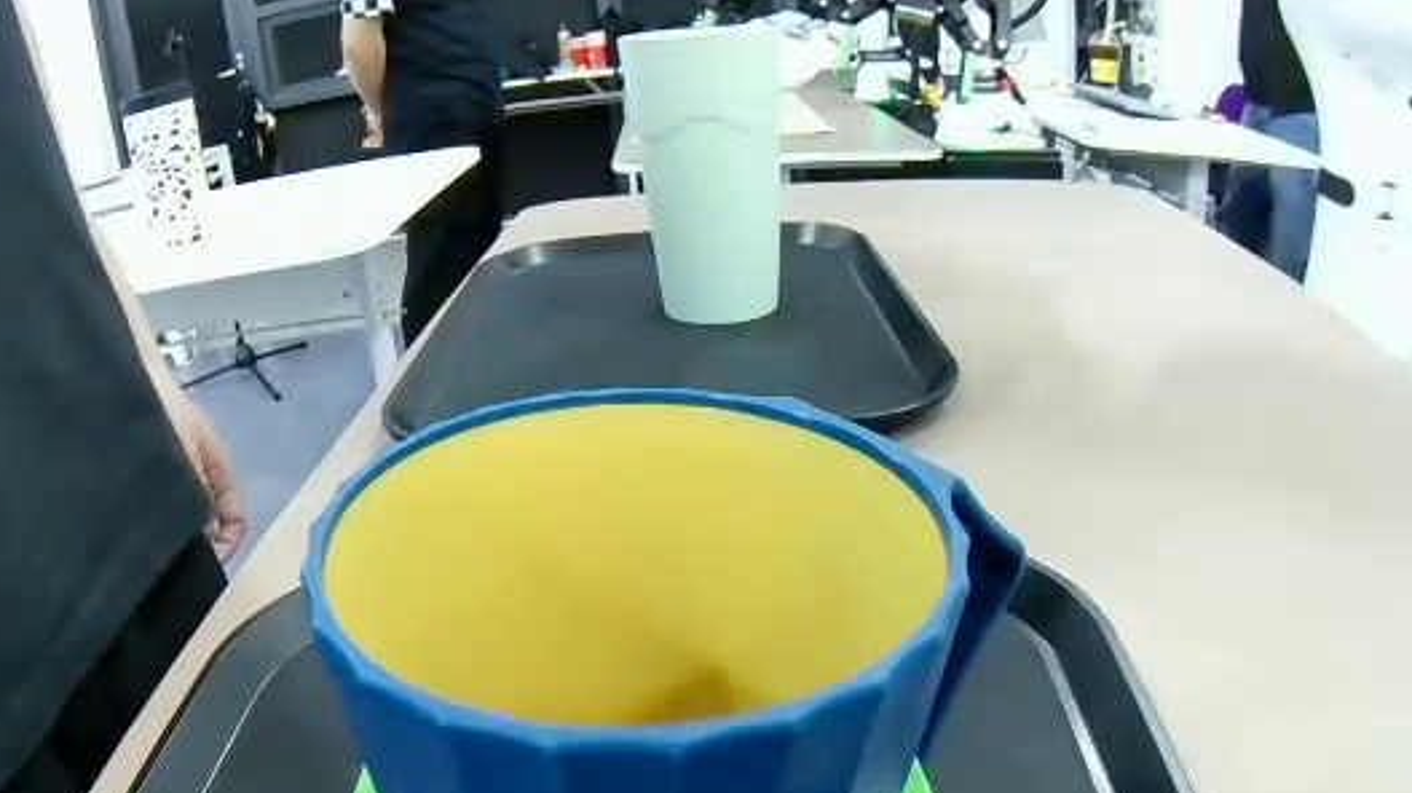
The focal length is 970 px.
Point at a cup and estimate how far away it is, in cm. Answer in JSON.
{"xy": [700, 84], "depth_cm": 45.6}
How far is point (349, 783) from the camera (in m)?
0.24
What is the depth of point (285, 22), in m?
4.05
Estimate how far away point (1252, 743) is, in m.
0.22
